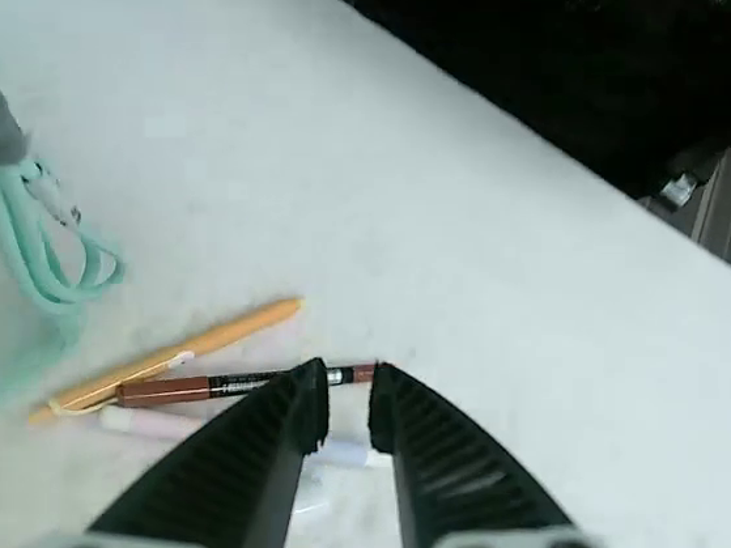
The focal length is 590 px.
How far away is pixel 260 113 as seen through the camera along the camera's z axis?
38.7cm

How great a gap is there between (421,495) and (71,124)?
0.334 m

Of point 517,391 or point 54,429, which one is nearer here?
point 54,429

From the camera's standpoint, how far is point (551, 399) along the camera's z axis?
360mm

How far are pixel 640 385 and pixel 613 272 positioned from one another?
80mm

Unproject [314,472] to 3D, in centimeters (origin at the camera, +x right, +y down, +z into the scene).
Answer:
(-2.6, 10.3, 30.5)

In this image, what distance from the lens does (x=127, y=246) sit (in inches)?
12.80

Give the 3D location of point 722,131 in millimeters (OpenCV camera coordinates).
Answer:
(314, -125, 521)

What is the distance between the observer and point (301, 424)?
121 millimetres

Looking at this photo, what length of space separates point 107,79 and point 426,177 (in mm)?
210

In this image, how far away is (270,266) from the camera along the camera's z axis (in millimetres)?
344

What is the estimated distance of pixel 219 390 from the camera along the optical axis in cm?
30.3

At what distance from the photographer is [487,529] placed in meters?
0.082

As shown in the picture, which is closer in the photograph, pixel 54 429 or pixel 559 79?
pixel 54 429

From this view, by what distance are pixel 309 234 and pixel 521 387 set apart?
0.159 metres

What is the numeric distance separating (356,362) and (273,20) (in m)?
0.254

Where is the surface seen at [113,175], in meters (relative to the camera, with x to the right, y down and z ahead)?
(-0.144, -0.056, 0.339)

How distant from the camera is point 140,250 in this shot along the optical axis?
1.069ft

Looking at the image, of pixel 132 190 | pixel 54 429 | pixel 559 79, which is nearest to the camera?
pixel 54 429

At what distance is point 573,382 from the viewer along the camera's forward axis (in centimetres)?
36.9

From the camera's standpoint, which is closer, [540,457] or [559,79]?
[540,457]

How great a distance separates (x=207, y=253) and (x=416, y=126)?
0.584 ft

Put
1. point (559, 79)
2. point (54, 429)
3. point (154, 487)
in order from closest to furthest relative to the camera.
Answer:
point (154, 487) → point (54, 429) → point (559, 79)
